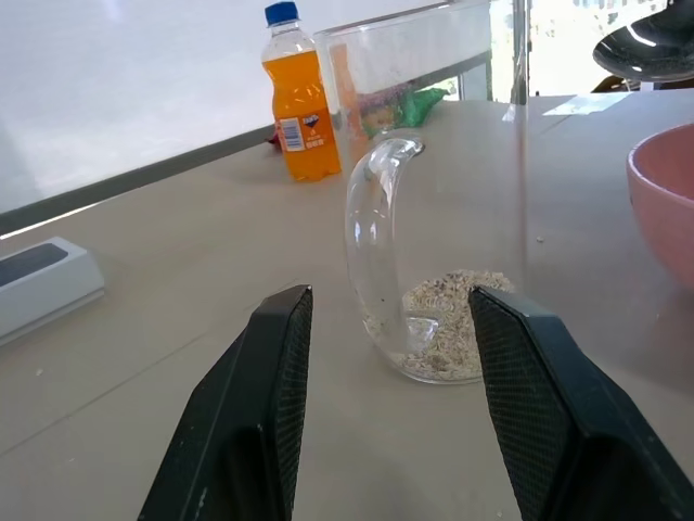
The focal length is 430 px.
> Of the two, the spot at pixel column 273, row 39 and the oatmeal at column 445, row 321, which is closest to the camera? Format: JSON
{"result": "oatmeal at column 445, row 321"}
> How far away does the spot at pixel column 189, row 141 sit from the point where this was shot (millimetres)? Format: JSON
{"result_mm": 732}
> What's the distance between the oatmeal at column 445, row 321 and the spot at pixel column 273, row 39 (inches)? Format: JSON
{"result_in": 13.7}
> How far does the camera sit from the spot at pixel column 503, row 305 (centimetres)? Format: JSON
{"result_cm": 8.4}
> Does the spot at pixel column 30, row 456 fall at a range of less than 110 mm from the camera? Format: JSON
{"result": false}
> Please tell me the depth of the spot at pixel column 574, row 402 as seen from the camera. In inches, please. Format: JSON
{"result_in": 2.4}
